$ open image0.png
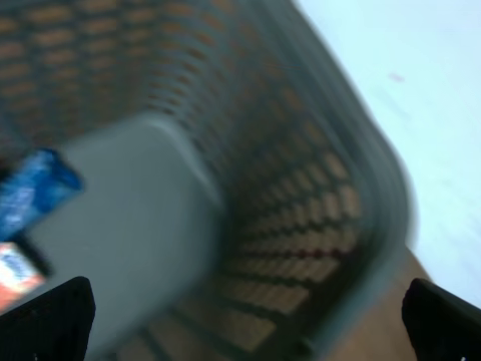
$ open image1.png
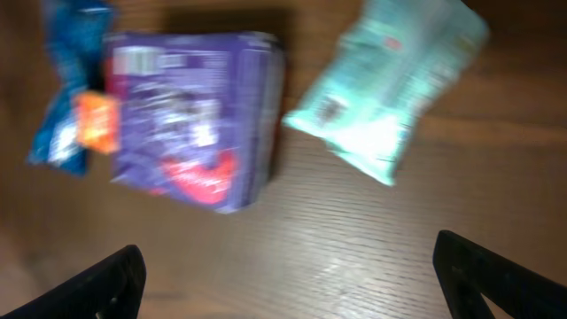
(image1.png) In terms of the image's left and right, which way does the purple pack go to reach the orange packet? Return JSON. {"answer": "left"}
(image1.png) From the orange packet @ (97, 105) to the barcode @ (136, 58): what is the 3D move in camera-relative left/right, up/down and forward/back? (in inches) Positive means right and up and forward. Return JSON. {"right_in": 2.4, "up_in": 1.1, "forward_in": -1.9}
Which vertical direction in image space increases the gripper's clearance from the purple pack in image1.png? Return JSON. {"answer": "down"}
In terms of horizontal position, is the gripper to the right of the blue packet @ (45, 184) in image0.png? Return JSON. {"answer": true}
